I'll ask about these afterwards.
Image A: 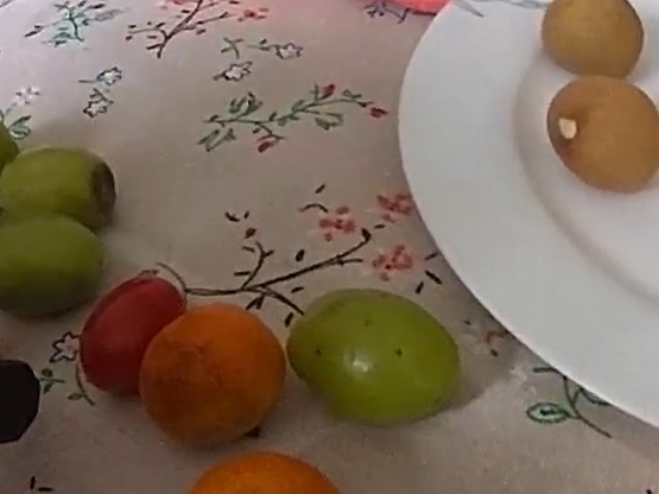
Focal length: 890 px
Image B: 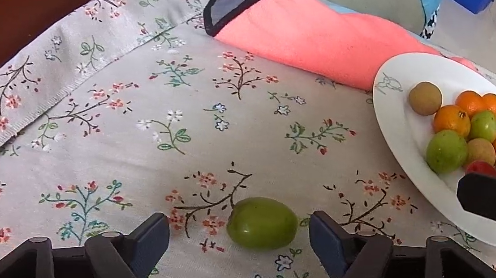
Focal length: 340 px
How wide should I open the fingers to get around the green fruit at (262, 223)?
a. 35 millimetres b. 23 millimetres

a.

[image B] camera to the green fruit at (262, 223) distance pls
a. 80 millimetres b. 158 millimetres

b.

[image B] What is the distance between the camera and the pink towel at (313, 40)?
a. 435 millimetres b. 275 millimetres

b.

